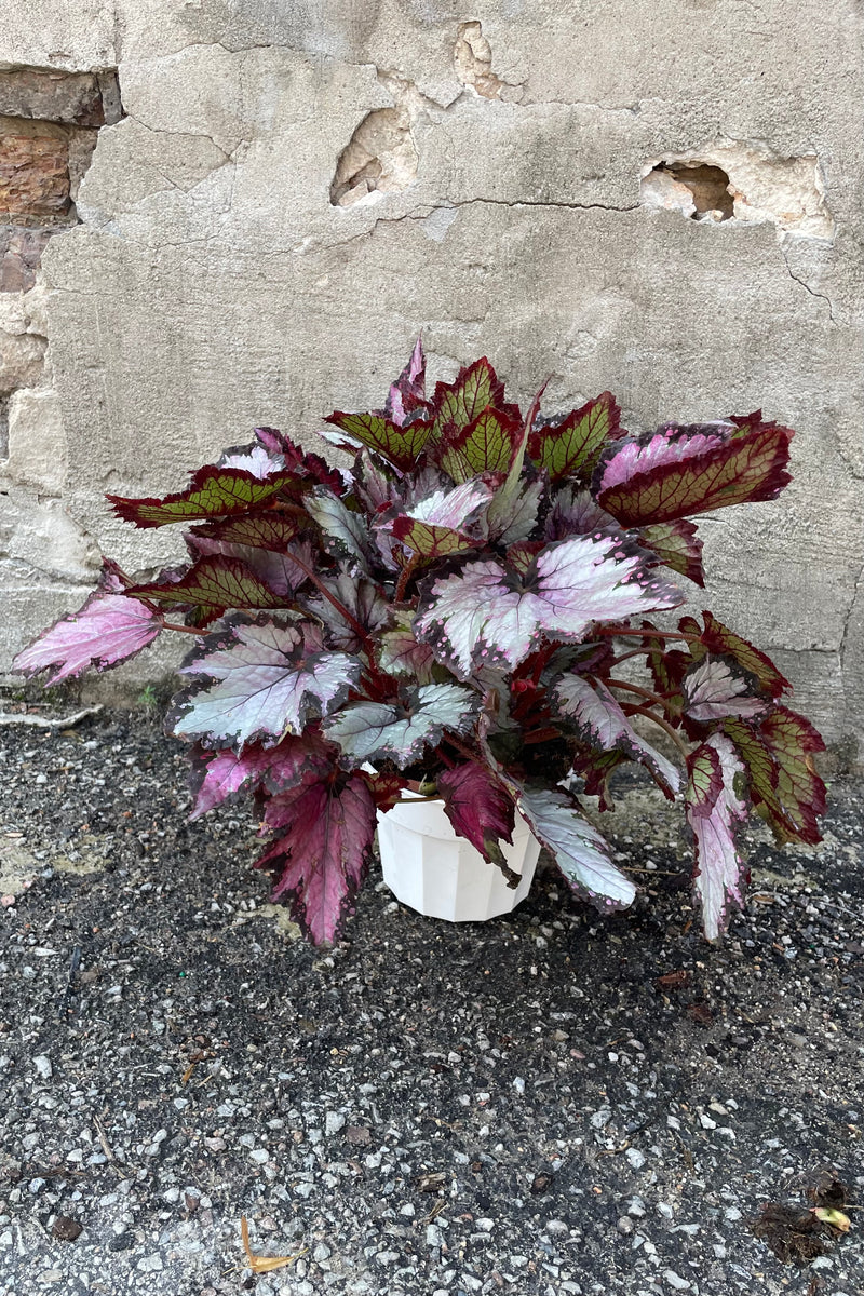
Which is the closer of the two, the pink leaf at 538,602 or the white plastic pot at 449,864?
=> The pink leaf.
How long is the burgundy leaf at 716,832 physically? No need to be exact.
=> 0.18 m.
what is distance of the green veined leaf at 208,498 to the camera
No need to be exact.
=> 1.11 m.
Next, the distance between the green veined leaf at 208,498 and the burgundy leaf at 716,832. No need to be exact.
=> 0.53 m.
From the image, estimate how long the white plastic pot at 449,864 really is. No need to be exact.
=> 0.16 m.
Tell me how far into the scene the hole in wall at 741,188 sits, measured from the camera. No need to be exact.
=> 1.48 m.
